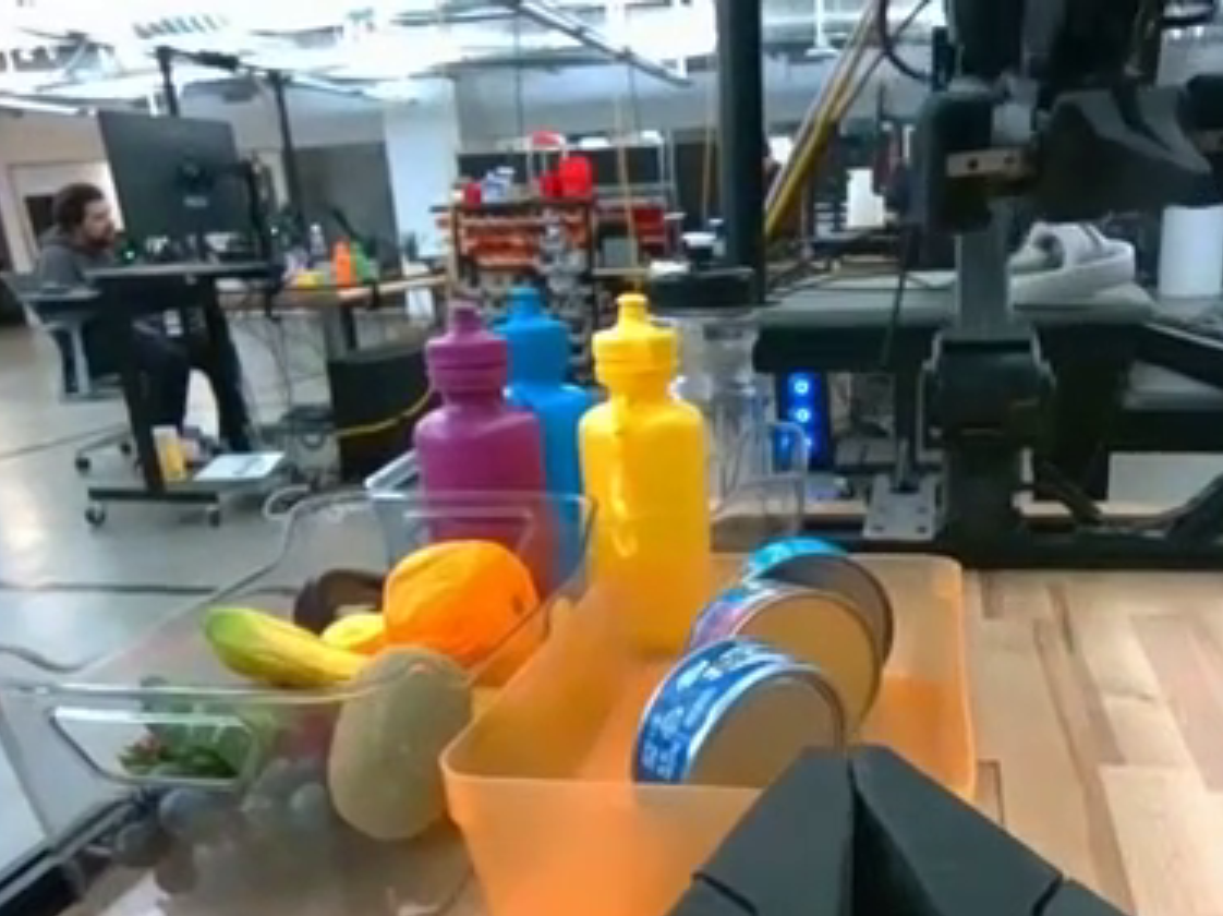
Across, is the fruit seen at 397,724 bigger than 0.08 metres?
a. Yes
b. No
b

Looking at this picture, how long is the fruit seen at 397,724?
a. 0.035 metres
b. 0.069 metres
b

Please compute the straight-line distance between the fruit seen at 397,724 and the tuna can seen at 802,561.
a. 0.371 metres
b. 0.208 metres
b

